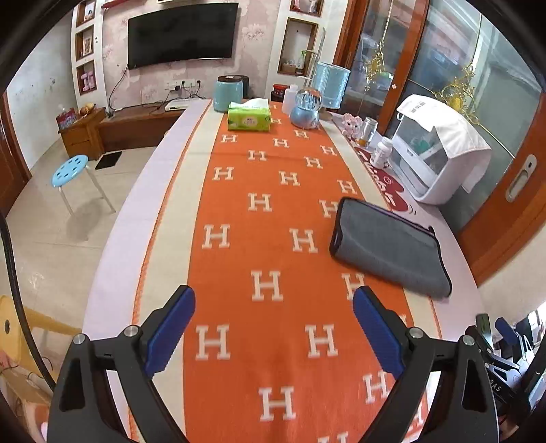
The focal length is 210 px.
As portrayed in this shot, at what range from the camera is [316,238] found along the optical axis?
14.79 inches

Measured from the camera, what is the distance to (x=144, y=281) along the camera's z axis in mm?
272

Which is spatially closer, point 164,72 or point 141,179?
point 141,179

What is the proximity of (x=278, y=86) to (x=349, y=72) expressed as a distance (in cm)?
113.8

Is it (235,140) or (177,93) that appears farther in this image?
(177,93)

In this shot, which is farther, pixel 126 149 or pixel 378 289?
pixel 126 149

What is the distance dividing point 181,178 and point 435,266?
60.6 cm

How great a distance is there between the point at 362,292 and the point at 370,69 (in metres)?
1.394

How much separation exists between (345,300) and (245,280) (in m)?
0.160

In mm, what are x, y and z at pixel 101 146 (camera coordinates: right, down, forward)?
(-1847, -914, 1568)

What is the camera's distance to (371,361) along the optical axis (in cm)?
24.3

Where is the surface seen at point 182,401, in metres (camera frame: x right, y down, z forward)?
(-0.112, 0.213, 0.179)

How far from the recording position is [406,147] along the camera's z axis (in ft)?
1.689

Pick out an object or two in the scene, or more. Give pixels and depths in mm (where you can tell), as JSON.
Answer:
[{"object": "pill bottle", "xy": [382, 153], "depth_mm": 553}, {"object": "blue stool", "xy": [70, 170]}, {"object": "grey towel", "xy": [389, 245], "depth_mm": 382}, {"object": "white appliance", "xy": [440, 150], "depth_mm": 398}, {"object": "orange H-patterned table runner", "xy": [270, 218], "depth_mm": 388}]

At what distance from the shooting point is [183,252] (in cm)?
31.6

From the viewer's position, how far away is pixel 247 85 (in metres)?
1.600

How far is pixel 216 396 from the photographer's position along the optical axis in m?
0.193

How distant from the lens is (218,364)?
22.2 cm
